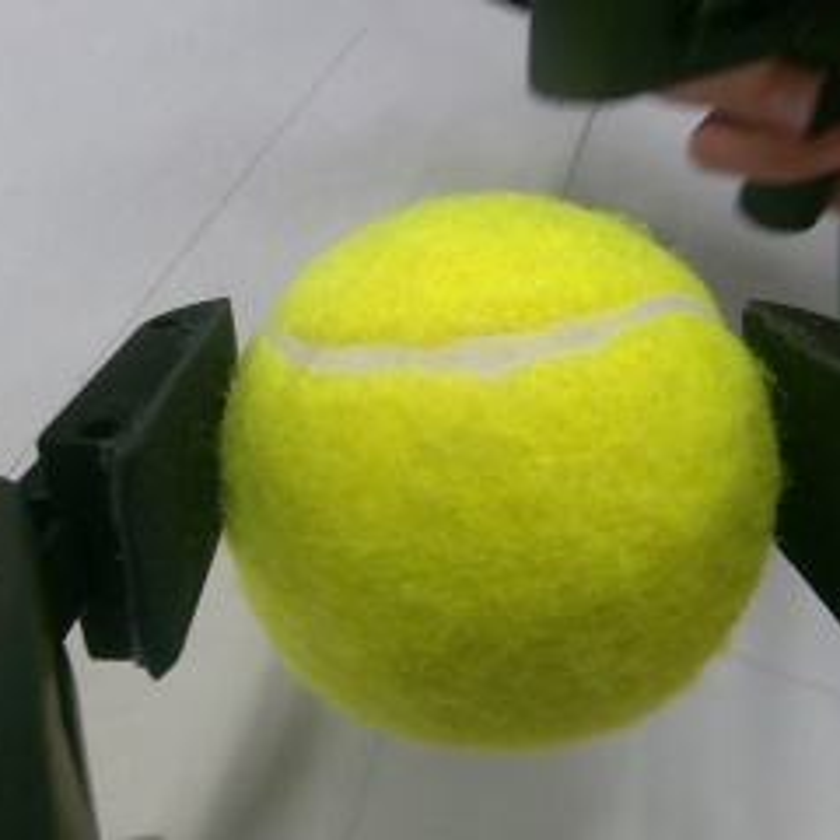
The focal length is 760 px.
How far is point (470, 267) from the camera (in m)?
0.063
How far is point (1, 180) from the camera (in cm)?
20.2
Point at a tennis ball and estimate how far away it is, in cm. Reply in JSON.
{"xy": [502, 449], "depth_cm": 5.7}
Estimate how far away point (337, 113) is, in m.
0.258
